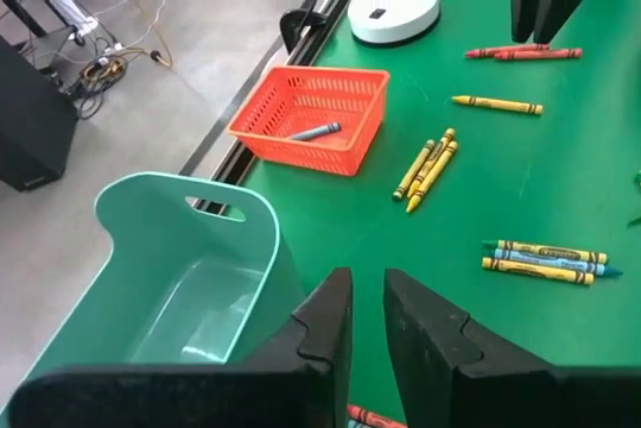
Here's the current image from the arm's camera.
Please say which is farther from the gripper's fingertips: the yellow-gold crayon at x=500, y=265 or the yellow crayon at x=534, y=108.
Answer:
yellow crayon
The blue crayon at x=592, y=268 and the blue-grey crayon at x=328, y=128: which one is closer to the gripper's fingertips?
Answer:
blue crayon
